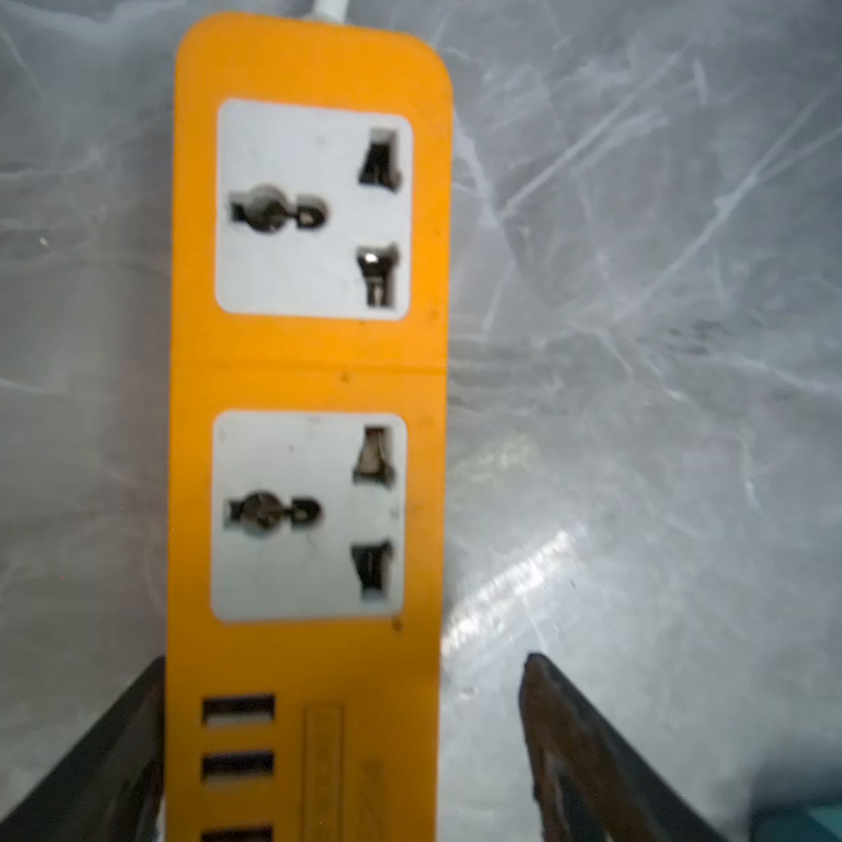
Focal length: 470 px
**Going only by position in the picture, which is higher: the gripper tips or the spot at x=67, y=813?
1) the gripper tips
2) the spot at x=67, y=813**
1

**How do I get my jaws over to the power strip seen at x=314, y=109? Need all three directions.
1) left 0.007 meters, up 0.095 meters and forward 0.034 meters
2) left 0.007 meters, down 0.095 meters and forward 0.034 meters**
1

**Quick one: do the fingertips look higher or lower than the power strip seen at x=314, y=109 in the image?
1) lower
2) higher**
1

